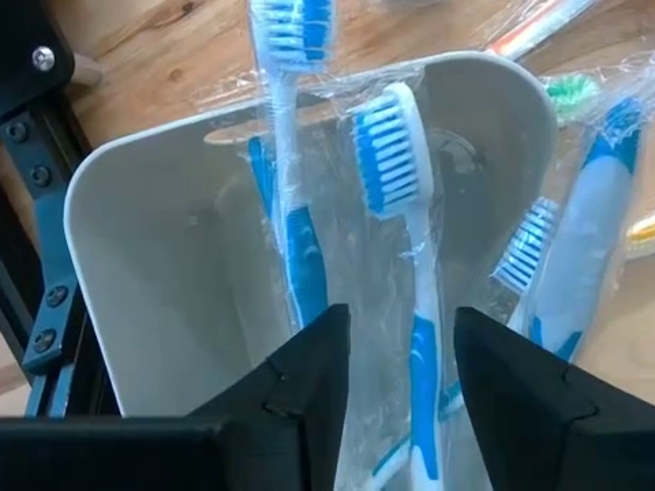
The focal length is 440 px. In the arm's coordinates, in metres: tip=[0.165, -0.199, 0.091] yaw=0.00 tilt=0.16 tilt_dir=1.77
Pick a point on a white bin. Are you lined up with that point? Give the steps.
White bin: pixel (153, 274)
Going straight down, the gripper lands at: (388, 252)
Error right in the picture ~ -0.085 m
Error up in the picture ~ 0.001 m
Picture right, in the arm's axes = (cos(yaw), sin(yaw)) = (cos(0.00), sin(0.00)) = (1.000, 0.000)
Picture up, in the arm's axes = (-sin(yaw), cos(yaw)) = (0.000, 1.000)
Move = error right * picture right + error up * picture up = -0.085 * (1.000, 0.000) + 0.001 * (0.000, 1.000) = (-0.085, 0.001) m
New position = tip + move = (0.165, -0.199) + (-0.085, 0.001) = (0.080, -0.198) m
Distance to move = sqrt((-0.085)**2 + 0.001**2) = 0.085 m
Lined up (within 0.02 m)? 0.085 >= 0.02, so no
